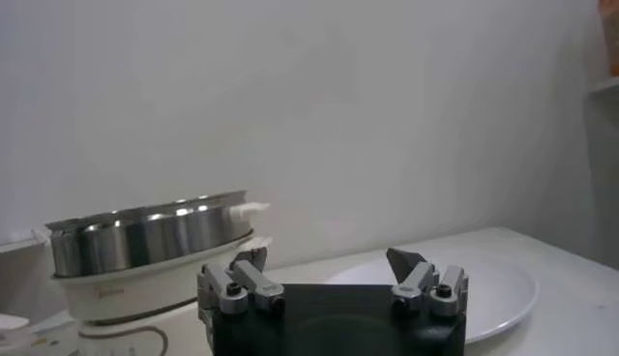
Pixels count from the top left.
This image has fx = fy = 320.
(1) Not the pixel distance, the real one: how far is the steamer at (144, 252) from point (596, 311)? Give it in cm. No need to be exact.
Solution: About 54 centimeters.
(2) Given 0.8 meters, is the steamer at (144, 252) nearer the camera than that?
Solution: Yes.
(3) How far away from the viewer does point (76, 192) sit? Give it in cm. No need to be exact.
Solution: About 88 centimeters.
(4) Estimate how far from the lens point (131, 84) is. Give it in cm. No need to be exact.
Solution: About 87 centimeters.
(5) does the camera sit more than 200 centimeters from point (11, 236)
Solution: No.
